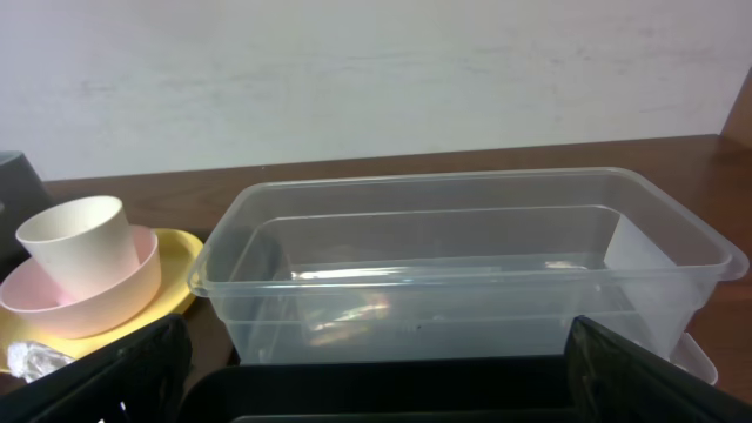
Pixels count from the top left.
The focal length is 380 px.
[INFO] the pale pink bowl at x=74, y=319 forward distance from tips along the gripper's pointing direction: 157 millimeters
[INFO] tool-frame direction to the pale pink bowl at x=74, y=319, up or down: down
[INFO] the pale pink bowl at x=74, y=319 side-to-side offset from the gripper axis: left 232 millimeters
